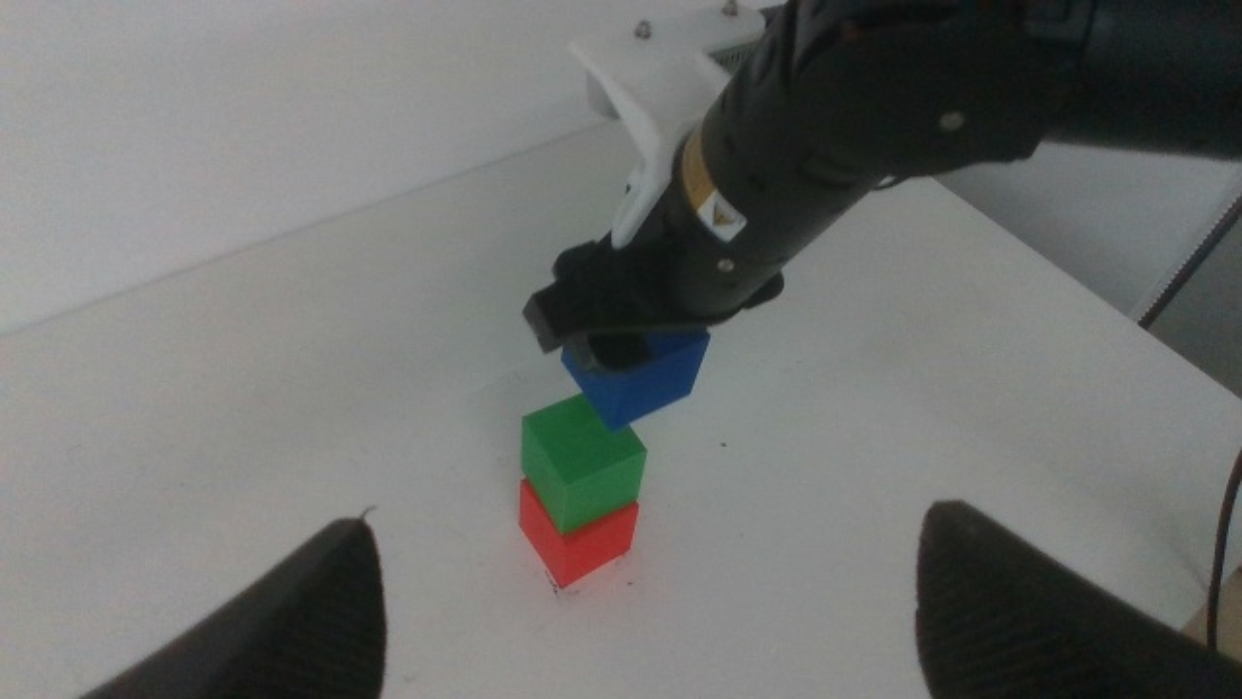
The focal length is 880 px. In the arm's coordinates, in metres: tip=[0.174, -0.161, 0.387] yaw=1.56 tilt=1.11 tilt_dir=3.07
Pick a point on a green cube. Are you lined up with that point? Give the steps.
Green cube: at (585, 459)
Spot straight below the gripper: below the image
Offset right in the image ≈ 0.004 m
Offset up in the image ≈ 0.199 m
Image right, in the arm's axes = (cos(yaw), sin(yaw)) = (cos(1.56), sin(1.56)) = (0.011, 1.000)
Image up, in the arm's axes = (-sin(yaw), cos(yaw)) = (-1.000, 0.011)
Move = offset right × image right + offset up × image up = 0.004 × (0.011, 1.000) + 0.199 × (-1.000, 0.011) = (-0.199, 0.006) m
Target = tip + move = (0.174, -0.161) + (-0.199, 0.006) = (-0.025, -0.155) m
Length of the move = √((-0.199)² + 0.006²) = 0.199 m
Lined up (within 0.02 m)? 0.199 ≥ 0.02, so no
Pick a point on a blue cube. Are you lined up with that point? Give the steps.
Blue cube: at (627, 395)
Spot straight below the gripper: below the image
Offset right in the image ≈ 0.020 m
Offset up in the image ≈ 0.192 m
Image right, in the arm's axes = (cos(yaw), sin(yaw)) = (cos(1.56), sin(1.56)) = (0.011, 1.000)
Image up, in the arm's axes = (-sin(yaw), cos(yaw)) = (-1.000, 0.011)
Move = offset right × image right + offset up × image up = 0.020 × (0.011, 1.000) + 0.192 × (-1.000, 0.011) = (-0.192, 0.022) m
Target = tip + move = (0.174, -0.161) + (-0.192, 0.022) = (-0.018, -0.139) m
Length of the move = √((-0.192)² + 0.022²) = 0.193 m
Lined up (within 0.02 m)? 0.193 ≥ 0.02, so no
